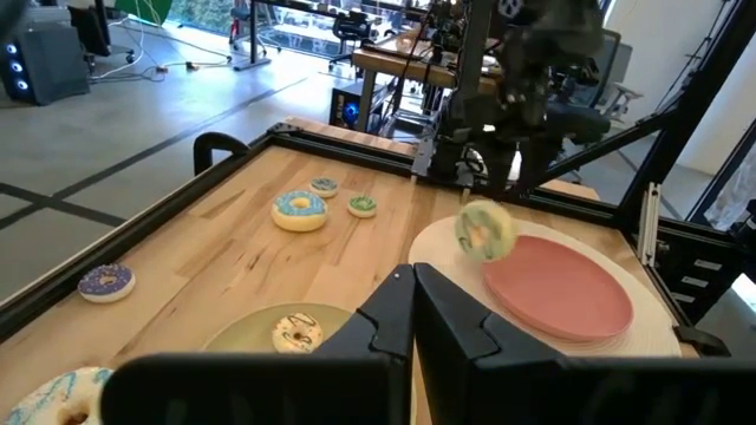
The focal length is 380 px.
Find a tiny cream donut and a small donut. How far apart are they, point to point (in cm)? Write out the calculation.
Tiny cream donut: pixel (64, 401), depth ≈ 28.2 cm
Small donut: pixel (298, 332), depth ≈ 38.1 cm
Offset across the image ≈ 15.5 cm
Depth offset = 38.1 - 28.2 = 9.9 cm
Total distance = √(offset across the image² + depth offset²) = √(15.5² + 9.9²) = 18.4 cm
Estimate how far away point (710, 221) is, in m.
3.08
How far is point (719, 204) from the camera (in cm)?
303.8
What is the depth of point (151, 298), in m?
0.41
